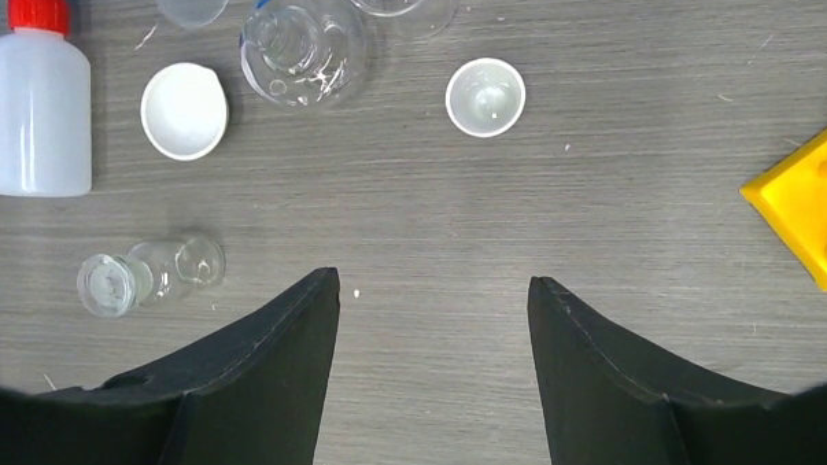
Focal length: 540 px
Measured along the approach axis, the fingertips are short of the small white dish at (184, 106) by 0.215 m.
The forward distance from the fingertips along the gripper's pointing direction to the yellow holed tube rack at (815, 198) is 0.122 m.
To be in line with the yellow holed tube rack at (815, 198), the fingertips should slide 0.214 m to the right.
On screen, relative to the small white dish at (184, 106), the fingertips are lower.
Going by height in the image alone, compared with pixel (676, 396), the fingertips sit higher.
